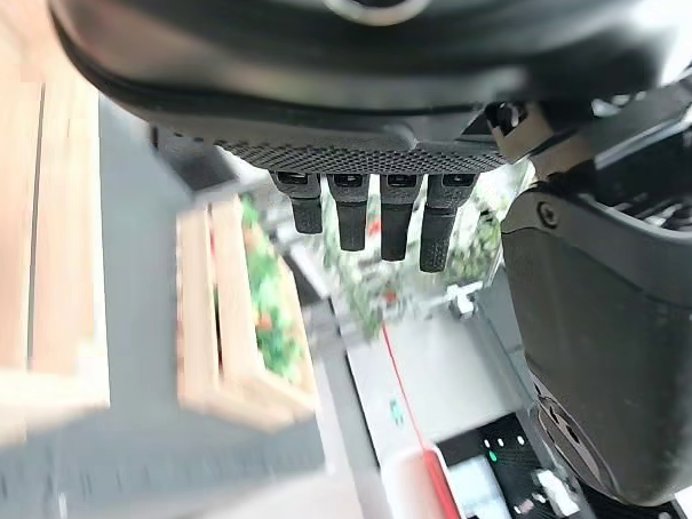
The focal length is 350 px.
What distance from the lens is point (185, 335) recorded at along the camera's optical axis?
1.953ft

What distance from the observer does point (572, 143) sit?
0.183ft

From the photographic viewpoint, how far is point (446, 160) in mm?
85

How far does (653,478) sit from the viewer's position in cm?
6.5

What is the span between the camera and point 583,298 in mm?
61

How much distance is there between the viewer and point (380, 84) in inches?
1.98

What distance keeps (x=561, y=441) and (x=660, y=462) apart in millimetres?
27

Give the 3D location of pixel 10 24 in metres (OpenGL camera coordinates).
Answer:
(-0.348, 0.244, -0.391)

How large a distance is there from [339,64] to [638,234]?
1.91 inches

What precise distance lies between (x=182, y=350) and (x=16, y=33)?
0.436m

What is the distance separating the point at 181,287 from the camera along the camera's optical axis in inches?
25.62

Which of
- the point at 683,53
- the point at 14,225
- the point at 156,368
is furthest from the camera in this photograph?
the point at 156,368

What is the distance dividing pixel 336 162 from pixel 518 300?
55mm

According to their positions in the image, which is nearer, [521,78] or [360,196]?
[521,78]

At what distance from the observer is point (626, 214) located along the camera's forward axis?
52 millimetres

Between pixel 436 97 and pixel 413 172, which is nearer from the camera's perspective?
pixel 436 97

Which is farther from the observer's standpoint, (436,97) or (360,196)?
(360,196)

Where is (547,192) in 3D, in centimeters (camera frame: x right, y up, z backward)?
(3.5, 1.2, -6.0)

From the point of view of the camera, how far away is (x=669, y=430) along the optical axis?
59 mm

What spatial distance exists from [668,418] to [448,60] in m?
0.071

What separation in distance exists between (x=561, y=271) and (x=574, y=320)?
0.034 ft

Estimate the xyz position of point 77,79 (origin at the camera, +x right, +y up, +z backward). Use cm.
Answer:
(-28.7, 19.2, -40.6)

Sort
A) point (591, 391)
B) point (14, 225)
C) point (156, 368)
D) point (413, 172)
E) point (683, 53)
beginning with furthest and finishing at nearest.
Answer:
point (156, 368) → point (14, 225) → point (413, 172) → point (591, 391) → point (683, 53)
